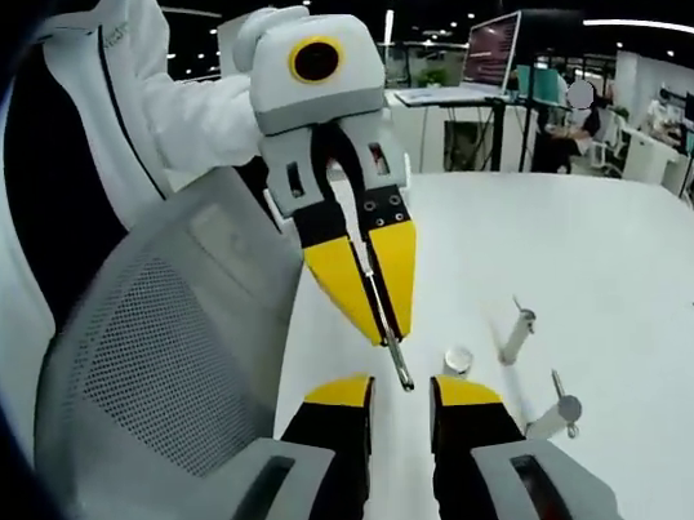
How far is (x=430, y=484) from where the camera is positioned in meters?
0.141

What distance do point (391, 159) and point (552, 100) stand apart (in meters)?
1.856

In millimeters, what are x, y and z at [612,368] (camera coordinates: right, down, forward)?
(252, 110, 158)

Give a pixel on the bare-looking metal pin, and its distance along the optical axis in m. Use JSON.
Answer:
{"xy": [458, 360], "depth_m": 0.156}

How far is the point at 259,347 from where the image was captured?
0.281 m

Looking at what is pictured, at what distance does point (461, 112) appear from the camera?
5.440 feet

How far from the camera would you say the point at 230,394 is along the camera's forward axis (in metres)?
0.216

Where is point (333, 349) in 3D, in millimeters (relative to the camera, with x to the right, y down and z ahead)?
(-14, 85, 254)

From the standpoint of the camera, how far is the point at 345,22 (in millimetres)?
97

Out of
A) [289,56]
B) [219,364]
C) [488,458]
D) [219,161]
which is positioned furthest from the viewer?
[219,161]

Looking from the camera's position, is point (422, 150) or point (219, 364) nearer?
point (219, 364)

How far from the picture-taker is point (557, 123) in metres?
1.590

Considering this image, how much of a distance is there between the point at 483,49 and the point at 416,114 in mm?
1306

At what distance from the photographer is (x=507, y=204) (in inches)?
16.66

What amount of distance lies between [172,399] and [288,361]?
0.393ft

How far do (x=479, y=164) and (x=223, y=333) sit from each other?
2.170 meters

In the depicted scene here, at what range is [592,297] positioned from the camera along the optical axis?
0.231 meters

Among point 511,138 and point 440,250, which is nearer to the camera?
point 440,250
